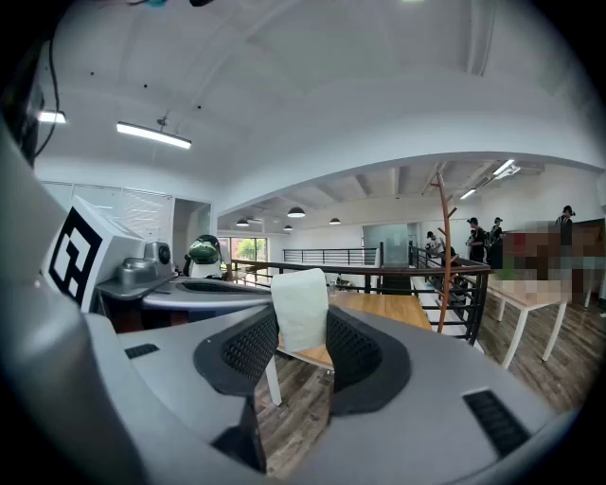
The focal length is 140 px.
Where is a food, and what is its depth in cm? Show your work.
Position in the image: (300, 307)
Endpoints: (276, 315), (328, 306)
Size in the image = sqrt((328 - 276)^2 + (315 - 306)^2) = 53 px
Actual size: about 3.8 cm
Depth = focal length * actual size / size in the image = 140 * 3.8 / 53 = 10.0 cm
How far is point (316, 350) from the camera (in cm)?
58.1
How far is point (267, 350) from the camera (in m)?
0.084
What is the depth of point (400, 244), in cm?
529.3
